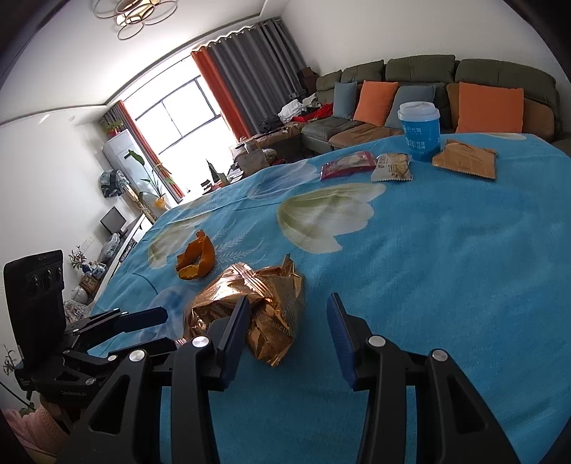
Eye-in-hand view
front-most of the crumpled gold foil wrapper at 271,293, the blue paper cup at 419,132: the crumpled gold foil wrapper
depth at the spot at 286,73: 2796 mm
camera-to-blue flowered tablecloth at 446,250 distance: 137 mm
